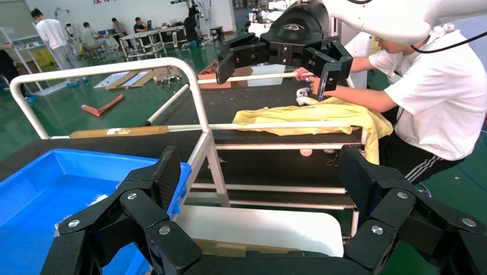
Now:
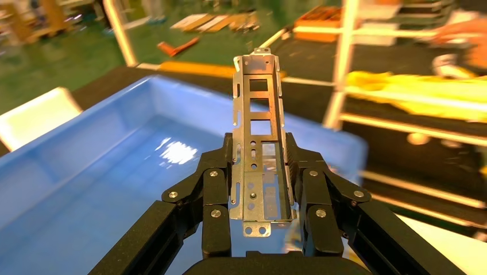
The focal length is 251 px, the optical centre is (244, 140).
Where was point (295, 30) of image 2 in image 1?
[198, 82]
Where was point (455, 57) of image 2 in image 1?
[306, 89]
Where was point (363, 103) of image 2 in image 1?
[246, 134]
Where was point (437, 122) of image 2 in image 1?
[295, 139]
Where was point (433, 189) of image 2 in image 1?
[316, 188]
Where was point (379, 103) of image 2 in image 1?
[259, 131]
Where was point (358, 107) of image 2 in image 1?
[241, 138]
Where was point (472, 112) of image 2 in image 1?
[310, 127]
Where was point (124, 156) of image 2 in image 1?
[37, 211]
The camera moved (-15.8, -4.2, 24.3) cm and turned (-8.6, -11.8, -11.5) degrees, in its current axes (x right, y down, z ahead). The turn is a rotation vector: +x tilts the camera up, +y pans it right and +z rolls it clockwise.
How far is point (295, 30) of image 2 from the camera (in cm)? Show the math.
Match in image 1: (198, 82)
Lens distortion: small
Without the rotation = (198, 82) rotated by (8.6, 11.8, 11.5) degrees = (266, 38)
Parallax in x = 266 - 295 = -29 px
Pixels from centre = 266 - 244 = 22 px
Depth = (focal length * move right - pixels from centre * move ahead) / parallax = (251 * (-15.8) - 22 * 24.3) / (-29) = (-3965.8 - 534.6) / (-29) = -4500.4 / (-29) = 155.2 cm
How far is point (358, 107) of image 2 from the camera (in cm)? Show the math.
Match in image 1: (241, 138)
Lens distortion: small
Without the rotation = (241, 138) rotated by (8.6, 11.8, 11.5) degrees = (298, 104)
Parallax in x = 298 - 358 = -60 px
Pixels from centre = 298 - 244 = 54 px
Depth = (focal length * move right - pixels from centre * move ahead) / parallax = (251 * (-15.8) - 54 * 24.3) / (-60) = (-3965.8 - 1312.2) / (-60) = -5278 / (-60) = 88.0 cm
